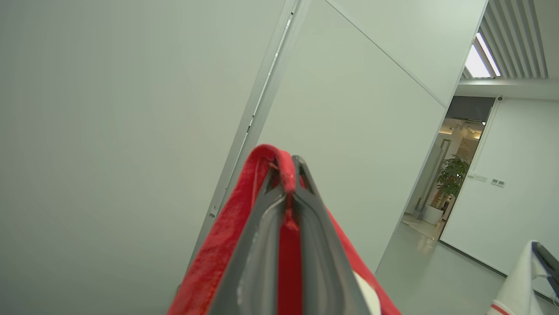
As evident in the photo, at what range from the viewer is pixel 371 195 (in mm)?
1052

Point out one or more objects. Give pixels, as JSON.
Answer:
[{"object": "recessed light", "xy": [477, 65]}, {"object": "slatted ceiling", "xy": [515, 39]}, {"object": "open doorway", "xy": [463, 135]}, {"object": "potted plant", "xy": [450, 179]}]

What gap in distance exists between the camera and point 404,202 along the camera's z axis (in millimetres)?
1209

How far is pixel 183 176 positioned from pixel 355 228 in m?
0.854

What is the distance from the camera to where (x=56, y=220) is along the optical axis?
0.476 meters

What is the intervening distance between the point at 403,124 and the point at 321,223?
1139 millimetres

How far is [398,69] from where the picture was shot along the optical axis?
36.39 inches

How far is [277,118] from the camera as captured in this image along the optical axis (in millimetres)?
708

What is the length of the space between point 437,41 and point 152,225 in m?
1.407

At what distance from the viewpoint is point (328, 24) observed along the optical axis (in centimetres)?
70.9

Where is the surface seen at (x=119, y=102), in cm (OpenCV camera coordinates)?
(-37.6, -11.4, 49.3)

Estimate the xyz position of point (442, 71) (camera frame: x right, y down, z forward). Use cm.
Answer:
(84.9, -41.4, 108.6)

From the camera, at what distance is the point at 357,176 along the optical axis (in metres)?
0.966

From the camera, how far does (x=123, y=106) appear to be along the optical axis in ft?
1.636

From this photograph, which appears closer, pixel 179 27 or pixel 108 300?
pixel 179 27

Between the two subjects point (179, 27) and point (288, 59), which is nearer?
point (179, 27)

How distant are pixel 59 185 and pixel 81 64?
0.909ft

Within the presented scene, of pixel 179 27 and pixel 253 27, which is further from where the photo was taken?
pixel 253 27
